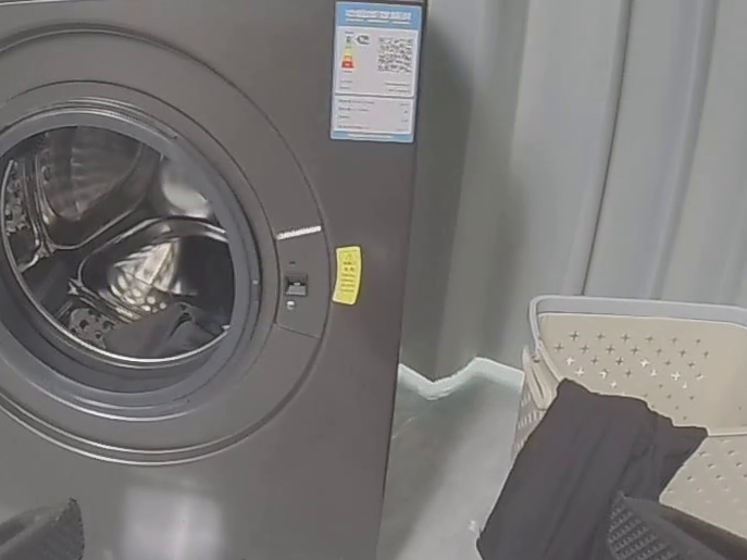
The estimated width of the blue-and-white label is 7 centimeters.
